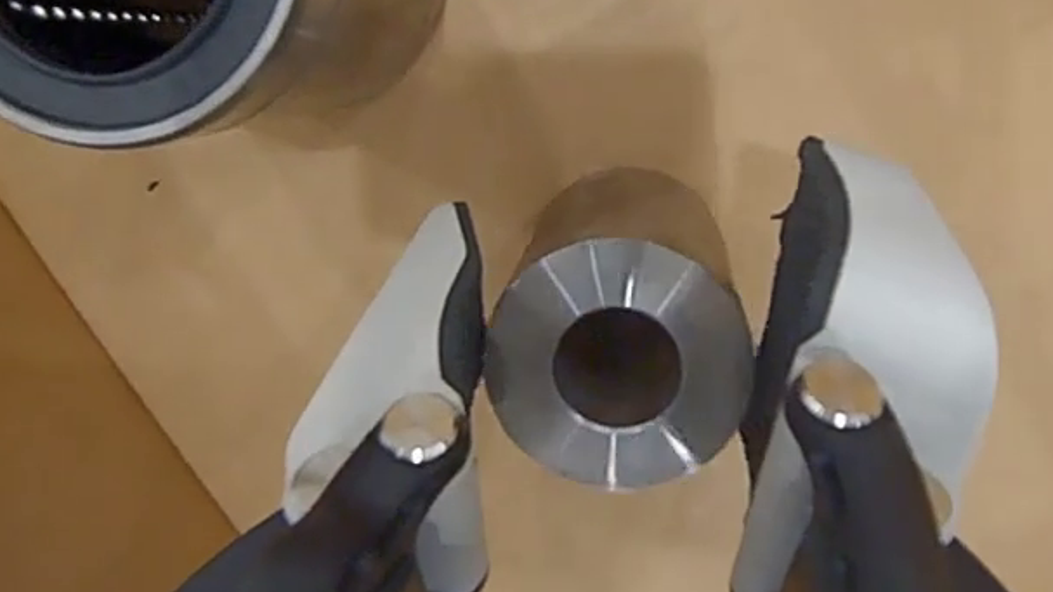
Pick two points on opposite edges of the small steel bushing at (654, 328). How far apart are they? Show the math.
Physical size: about 3.3 cm
Edge pixels: (491, 328), (748, 328)
Size in the image = 748 - 491 = 257 px
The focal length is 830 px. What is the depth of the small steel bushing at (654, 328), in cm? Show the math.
Distance = focal length * physical size / size in the image = 830 * 3.3 / 257 = 10.7 cm
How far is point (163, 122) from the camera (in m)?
0.09
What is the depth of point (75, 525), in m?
0.14
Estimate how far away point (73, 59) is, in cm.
9.3
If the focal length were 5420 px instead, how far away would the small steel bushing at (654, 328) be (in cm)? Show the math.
Distance = focal length * physical size / size in the image = 5420 * 3.3 / 257 = 69.6 cm
